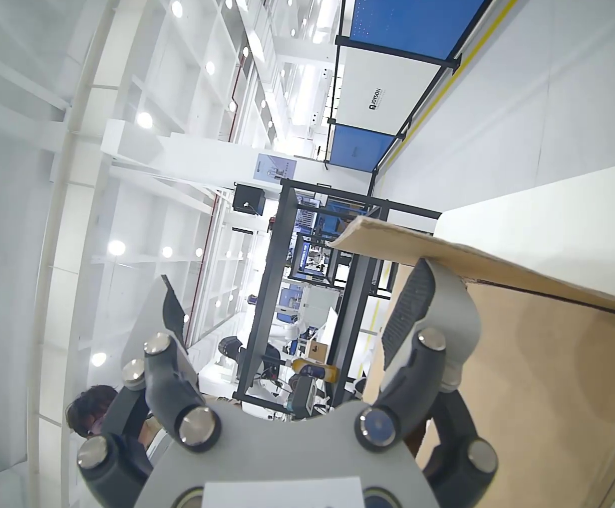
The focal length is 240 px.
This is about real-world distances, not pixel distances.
So how far is the spot at pixel (484, 104) from the spot at pixel (488, 250)? Roughly is fine.
1.8 m
The spot at pixel (557, 379) — depth? Roughly is fine.
0.1 m
How far are the spot at pixel (79, 149) and the spot at pixel (437, 58) from each other? Roughly is fine.
4.2 m
How far away from the viewer does the spot at pixel (488, 250) sit? Roughly is fine.
0.4 m
The spot at pixel (437, 58) is how far from the camera? Roughly is fine.
2.1 m
What's the as-the-crow-flies distance from the spot at pixel (247, 193) to the spot at pixel (510, 10)? Roughly is fine.
3.1 m
Find the distance between the spot at pixel (484, 104) and the camera. Roughly is fine.
1.6 m
How far is the spot at pixel (510, 10) from where the picture was taken? Roughly is fine.
1.5 m
